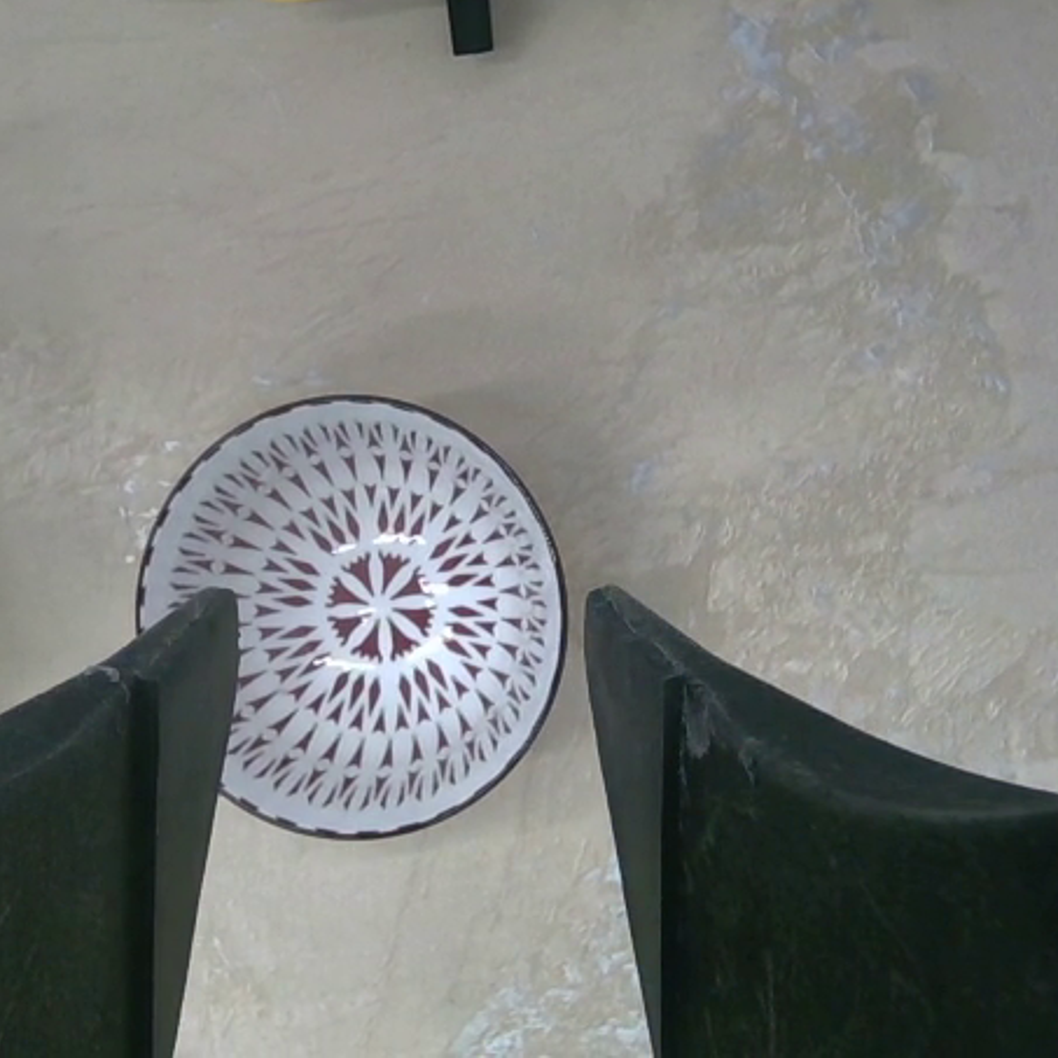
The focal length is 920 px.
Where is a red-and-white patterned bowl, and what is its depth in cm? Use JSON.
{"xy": [388, 557], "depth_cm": 28.5}
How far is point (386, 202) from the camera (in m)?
0.30
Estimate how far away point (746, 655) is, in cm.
27.7
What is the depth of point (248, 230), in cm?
30.9
